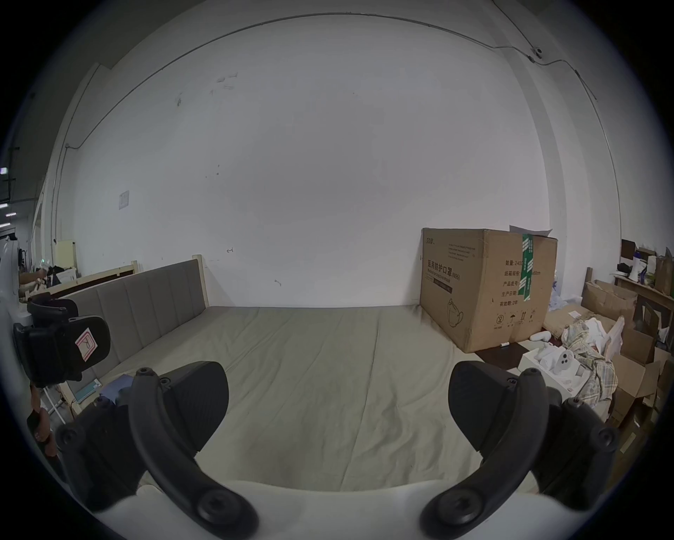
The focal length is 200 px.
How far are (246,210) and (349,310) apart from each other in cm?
91.3

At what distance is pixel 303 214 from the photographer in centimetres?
117.4

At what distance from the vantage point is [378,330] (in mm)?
920

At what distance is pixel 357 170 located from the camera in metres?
1.11

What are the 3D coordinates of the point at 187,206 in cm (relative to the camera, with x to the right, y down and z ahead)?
(-109.3, -46.6, 115.5)

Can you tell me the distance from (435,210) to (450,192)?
17.6 cm

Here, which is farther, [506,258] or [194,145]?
[194,145]

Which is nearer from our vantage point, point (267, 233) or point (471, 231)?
point (471, 231)

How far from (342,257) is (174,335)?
1079 mm

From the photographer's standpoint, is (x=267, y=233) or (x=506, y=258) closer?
(x=506, y=258)

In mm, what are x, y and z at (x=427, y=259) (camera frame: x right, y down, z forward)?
(543, -66, 1118)

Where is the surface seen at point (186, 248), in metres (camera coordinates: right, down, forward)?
(-1.118, -0.166, 1.209)

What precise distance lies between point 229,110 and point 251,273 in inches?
48.89

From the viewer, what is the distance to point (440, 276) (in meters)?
0.95

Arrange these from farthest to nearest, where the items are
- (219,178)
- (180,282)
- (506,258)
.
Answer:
(219,178) → (180,282) → (506,258)

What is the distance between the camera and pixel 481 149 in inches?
40.01

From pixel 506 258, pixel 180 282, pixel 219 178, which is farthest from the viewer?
pixel 219 178

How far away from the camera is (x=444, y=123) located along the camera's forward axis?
3.292 ft

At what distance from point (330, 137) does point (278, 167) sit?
0.38 m

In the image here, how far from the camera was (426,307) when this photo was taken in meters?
1.13

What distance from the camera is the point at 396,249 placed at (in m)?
1.20

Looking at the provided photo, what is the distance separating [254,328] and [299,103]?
1.44 m

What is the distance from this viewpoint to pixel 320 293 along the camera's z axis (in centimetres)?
125.6
